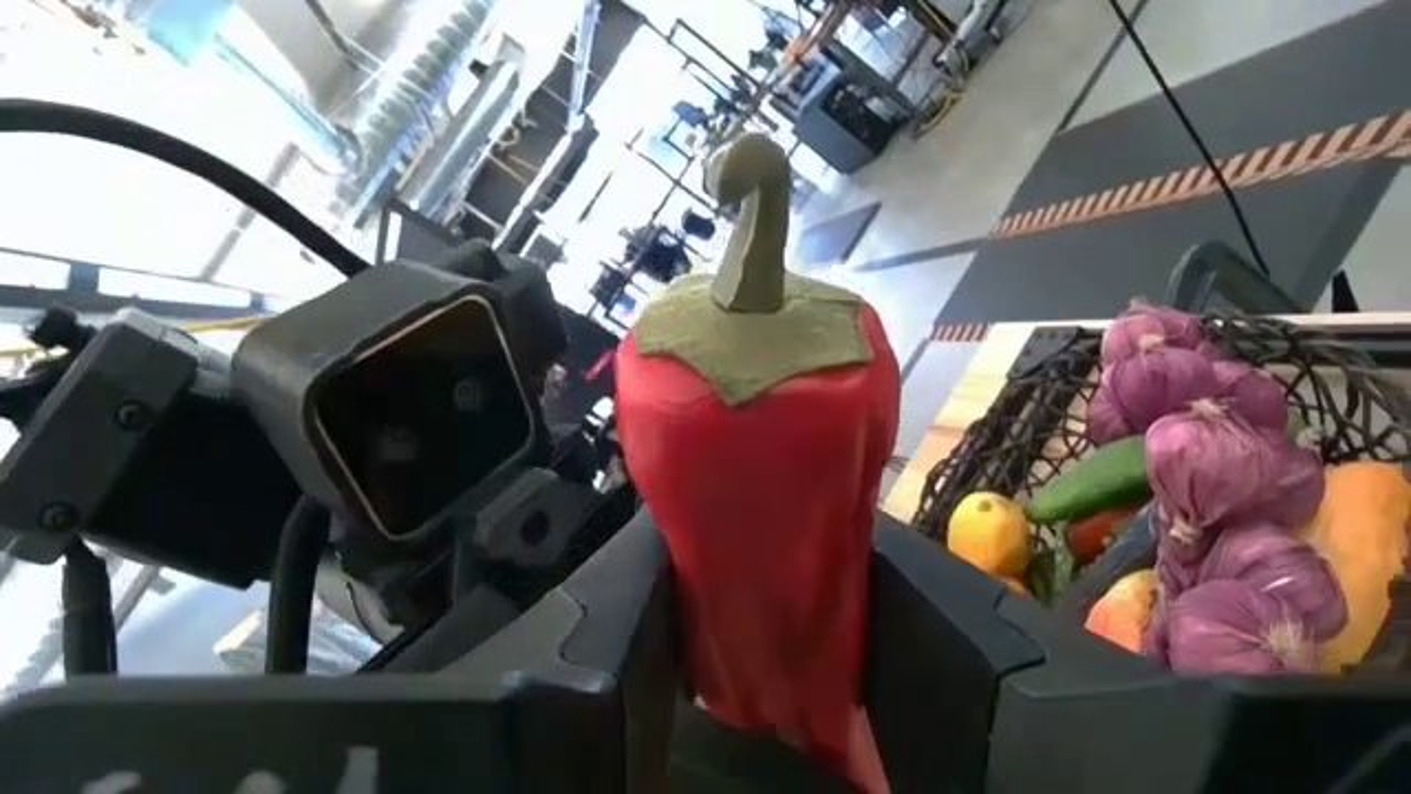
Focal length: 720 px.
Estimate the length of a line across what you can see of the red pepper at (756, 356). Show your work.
True span ≈ 7.4 cm
Edges: (756, 133), (756, 731)
Span in the image = 731 - 133 = 598 px
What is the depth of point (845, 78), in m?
4.94
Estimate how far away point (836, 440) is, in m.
0.08
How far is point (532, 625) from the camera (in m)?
0.07
